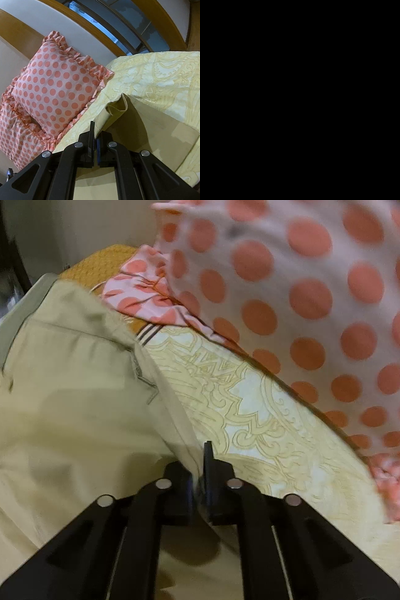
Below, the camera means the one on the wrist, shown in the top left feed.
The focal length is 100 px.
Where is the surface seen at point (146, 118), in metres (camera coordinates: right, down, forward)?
(0.075, 0.031, 0.155)

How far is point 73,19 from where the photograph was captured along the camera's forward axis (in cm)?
49.4

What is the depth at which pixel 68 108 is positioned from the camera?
40.9 centimetres

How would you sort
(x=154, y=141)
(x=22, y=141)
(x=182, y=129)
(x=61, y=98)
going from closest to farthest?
(x=182, y=129), (x=154, y=141), (x=61, y=98), (x=22, y=141)

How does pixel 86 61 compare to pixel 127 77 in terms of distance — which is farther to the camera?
pixel 86 61

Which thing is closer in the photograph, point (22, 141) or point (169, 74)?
point (169, 74)

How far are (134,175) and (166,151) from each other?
0.082m

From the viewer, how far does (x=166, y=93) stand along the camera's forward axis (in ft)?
0.503

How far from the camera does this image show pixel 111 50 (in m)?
0.592

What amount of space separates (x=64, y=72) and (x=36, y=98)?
17.3 cm

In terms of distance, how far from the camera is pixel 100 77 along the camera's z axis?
1.434 feet

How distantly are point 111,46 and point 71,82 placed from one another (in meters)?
0.373

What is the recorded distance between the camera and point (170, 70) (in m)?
0.169

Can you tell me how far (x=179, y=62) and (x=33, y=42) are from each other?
2.234ft

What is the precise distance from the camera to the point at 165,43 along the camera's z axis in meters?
1.181

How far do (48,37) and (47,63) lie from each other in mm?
212

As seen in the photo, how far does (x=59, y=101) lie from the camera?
0.399m

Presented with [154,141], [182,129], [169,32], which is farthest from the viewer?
[169,32]

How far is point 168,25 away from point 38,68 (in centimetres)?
146.6

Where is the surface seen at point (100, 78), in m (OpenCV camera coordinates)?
(0.003, -0.089, 0.432)

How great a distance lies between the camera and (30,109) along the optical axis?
418 mm

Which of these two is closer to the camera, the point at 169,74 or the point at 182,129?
the point at 182,129

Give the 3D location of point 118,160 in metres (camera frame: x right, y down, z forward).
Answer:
(0.013, 0.041, 0.062)
